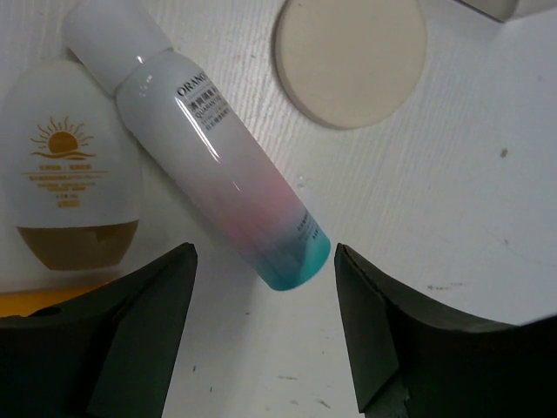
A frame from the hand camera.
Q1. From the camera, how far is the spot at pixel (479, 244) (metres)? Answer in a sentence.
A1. Measured from the camera, the spot at pixel (479, 244) is 0.262 m away.

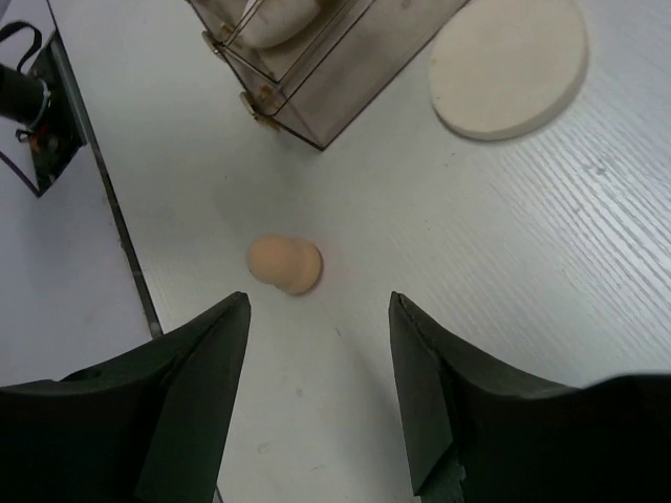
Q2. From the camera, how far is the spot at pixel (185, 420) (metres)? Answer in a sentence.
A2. Measured from the camera, the spot at pixel (185, 420) is 0.089 m away.

